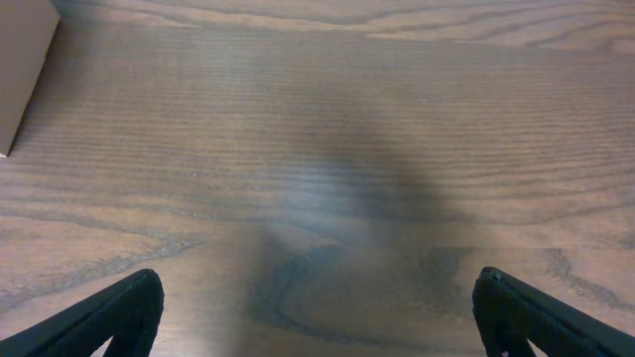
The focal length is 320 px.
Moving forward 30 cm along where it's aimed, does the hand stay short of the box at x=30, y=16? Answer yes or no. No.
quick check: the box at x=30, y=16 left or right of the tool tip Left, that's it.
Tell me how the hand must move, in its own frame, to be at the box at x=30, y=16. The gripper should go 19.7 cm left, 8.1 cm up and 17.3 cm forward.
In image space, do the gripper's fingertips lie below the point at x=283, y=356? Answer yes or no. No.
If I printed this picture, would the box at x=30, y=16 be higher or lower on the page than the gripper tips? The box at x=30, y=16 is higher in the picture.
